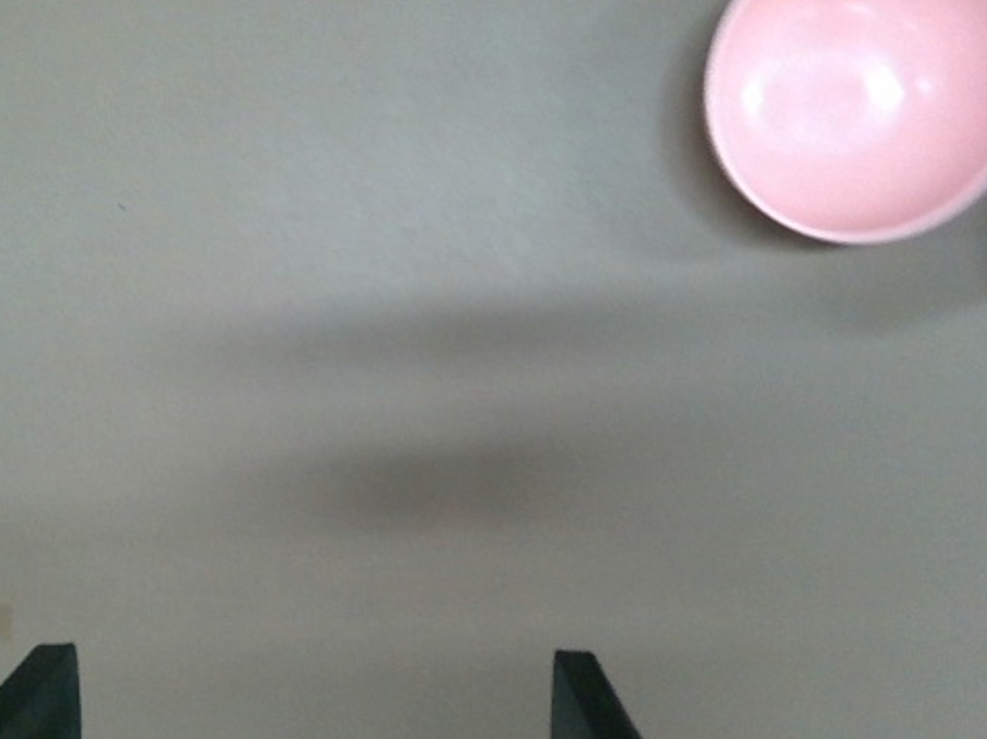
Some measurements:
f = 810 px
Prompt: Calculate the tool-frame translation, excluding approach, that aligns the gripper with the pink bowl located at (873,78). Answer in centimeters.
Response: 25.0 cm right / 17.4 cm up.

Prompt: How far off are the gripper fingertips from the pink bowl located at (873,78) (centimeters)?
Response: 38.6 cm.

